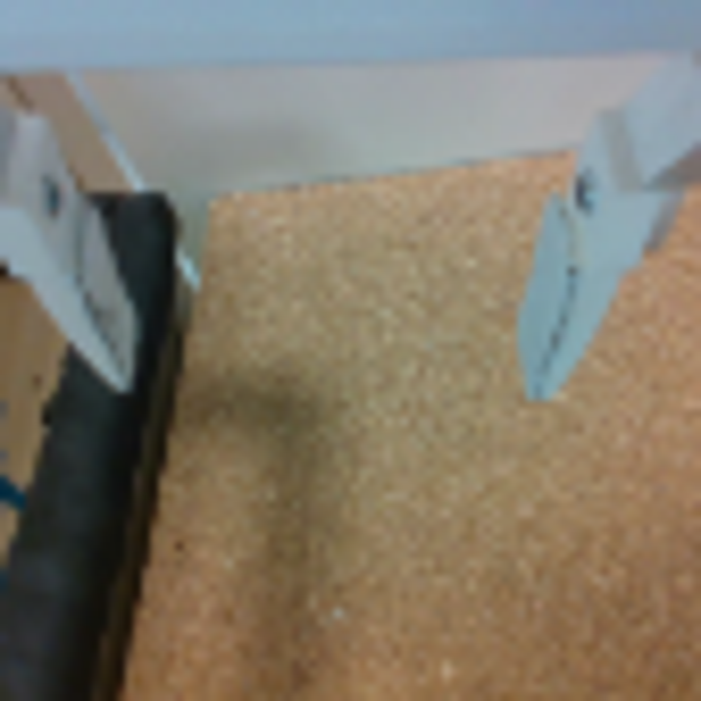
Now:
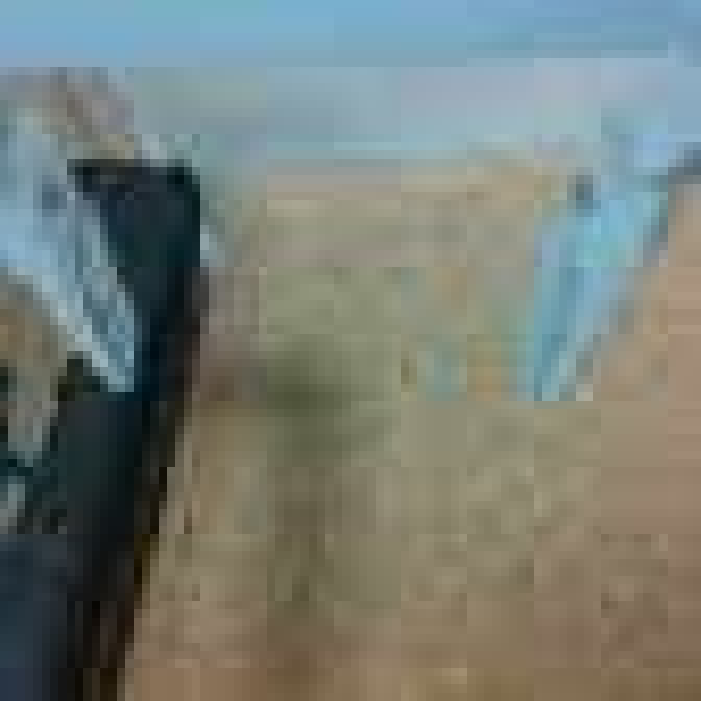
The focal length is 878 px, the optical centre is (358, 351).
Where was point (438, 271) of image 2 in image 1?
[414, 282]
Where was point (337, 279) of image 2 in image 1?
[317, 294]
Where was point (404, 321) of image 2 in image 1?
[386, 332]
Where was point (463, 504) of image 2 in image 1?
[447, 509]
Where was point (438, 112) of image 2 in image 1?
[408, 128]
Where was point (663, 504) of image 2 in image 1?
[639, 500]
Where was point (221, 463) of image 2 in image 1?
[209, 479]
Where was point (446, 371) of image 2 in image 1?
[426, 379]
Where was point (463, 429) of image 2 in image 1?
[444, 436]
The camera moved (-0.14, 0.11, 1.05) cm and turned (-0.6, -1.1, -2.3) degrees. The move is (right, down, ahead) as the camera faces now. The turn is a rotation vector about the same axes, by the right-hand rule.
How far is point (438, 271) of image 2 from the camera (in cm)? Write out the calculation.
Match in image 1: (414, 282)
Lens distortion: small
Without the rotation = (414, 282) rotated by (0.6, 1.1, 2.3) degrees = (434, 275)
Shift in x = 434 − 438 = -4 px, too small to triangulate
Estimated depth ≈ 45.8 cm
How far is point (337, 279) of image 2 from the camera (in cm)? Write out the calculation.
Match in image 1: (317, 294)
Lens distortion: small
Without the rotation = (317, 294) rotated by (0.6, 1.1, 2.3) degrees = (336, 284)
Shift in y = 284 − 279 = 5 px, too small to triangulate
Estimated depth ≈ 46.8 cm
